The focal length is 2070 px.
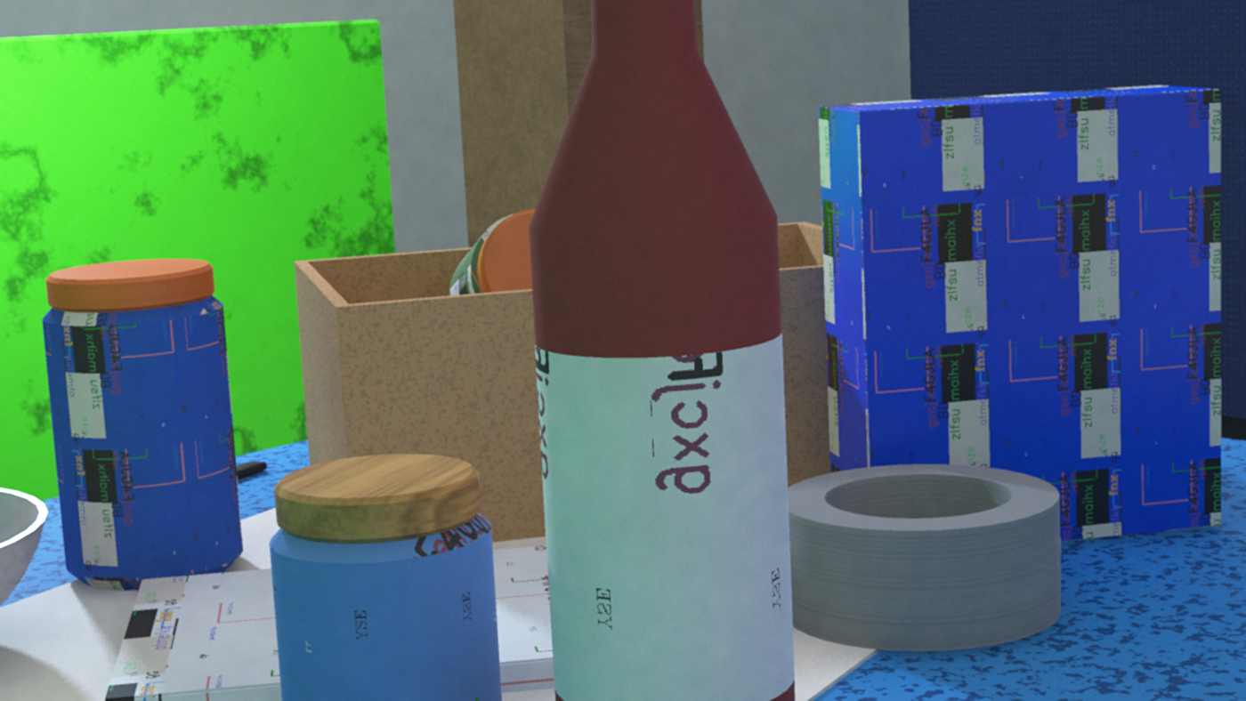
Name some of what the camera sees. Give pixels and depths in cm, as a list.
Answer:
- box (1031, 295): 92.2 cm
- jar (384, 582): 65.3 cm

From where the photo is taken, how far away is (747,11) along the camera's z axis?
5.363 meters

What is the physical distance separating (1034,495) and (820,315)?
21.1 centimetres

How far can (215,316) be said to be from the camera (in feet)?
3.100

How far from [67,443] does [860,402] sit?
1.174 feet

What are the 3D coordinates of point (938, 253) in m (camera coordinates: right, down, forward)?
(0.139, -0.043, 0.911)

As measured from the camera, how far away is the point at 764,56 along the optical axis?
5411mm

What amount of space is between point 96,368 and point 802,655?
0.343 metres

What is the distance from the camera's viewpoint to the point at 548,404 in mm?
625

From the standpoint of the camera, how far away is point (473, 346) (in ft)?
3.207

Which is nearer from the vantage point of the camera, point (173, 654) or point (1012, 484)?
point (173, 654)

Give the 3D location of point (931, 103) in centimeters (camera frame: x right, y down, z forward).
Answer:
(13.8, -11.0, 92.3)

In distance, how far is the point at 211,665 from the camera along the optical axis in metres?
0.786

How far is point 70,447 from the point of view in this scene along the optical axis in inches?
36.73

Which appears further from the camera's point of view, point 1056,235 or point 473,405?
point 473,405

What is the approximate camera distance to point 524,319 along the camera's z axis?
3.221 feet

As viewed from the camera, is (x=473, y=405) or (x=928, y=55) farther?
(x=928, y=55)

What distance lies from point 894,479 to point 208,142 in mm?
1623
